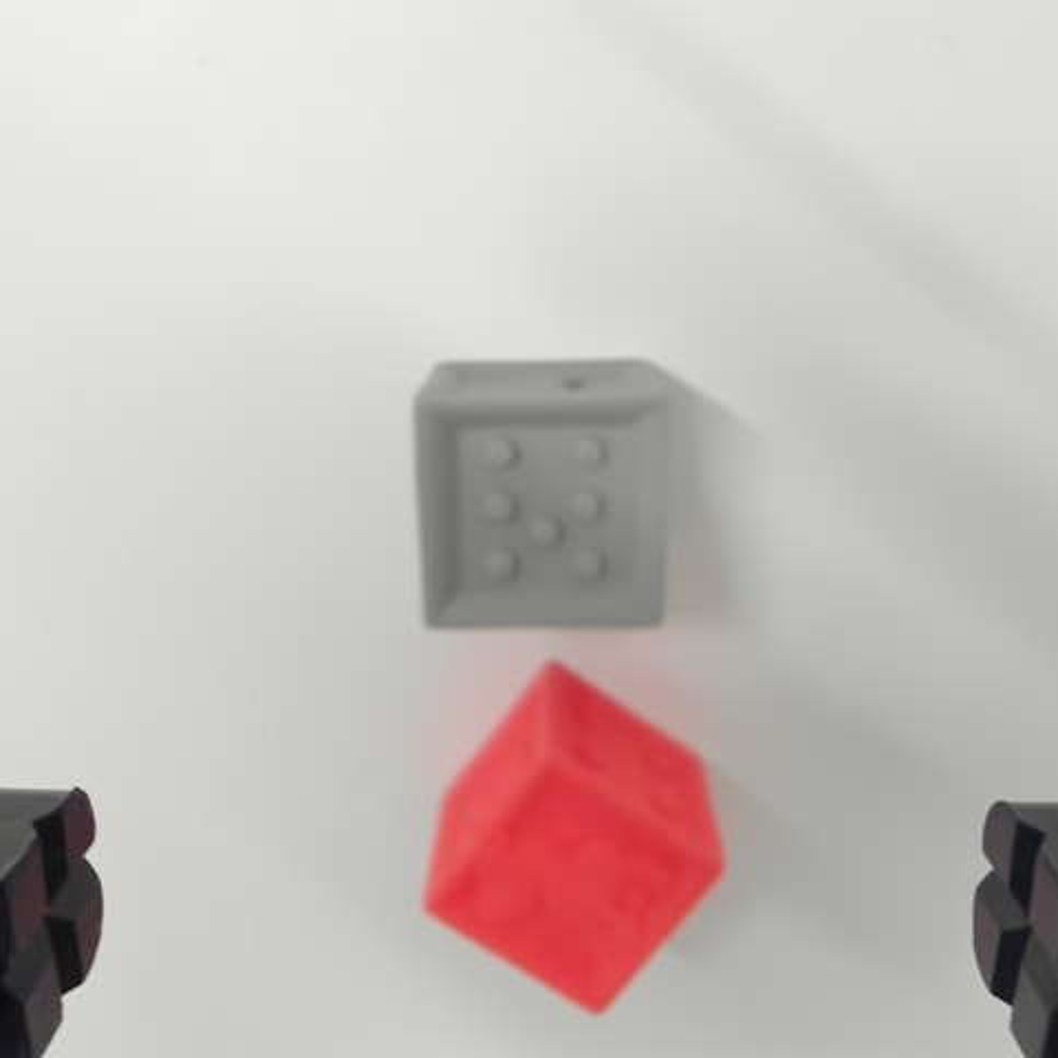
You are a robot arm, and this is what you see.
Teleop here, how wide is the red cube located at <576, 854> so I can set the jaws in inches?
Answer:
For the red cube located at <576, 854>, the width is 2.8 in.
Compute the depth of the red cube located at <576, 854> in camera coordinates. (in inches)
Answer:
The red cube located at <576, 854> has a depth from the camera of 10.6 in.
